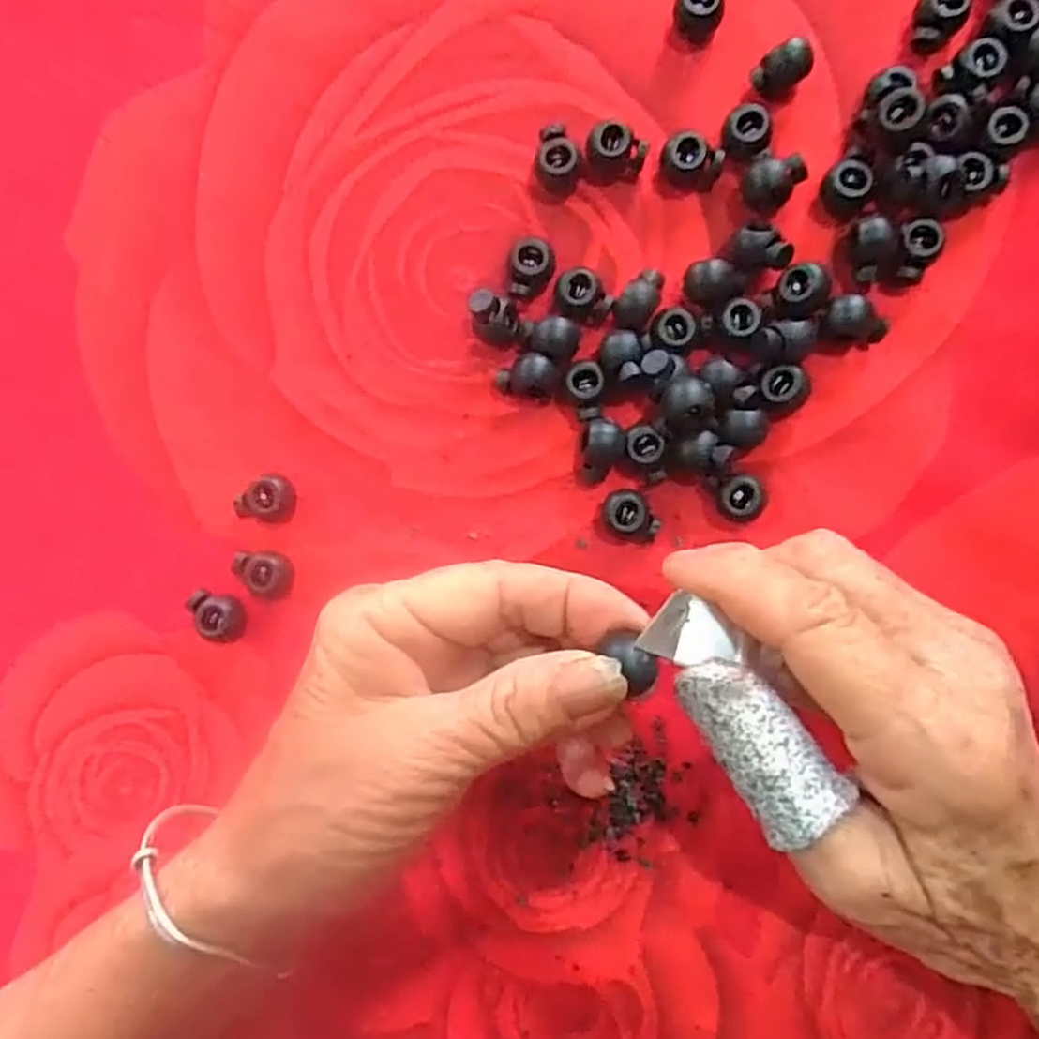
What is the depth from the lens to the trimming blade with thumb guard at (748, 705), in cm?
17.9
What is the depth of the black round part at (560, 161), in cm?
24.2
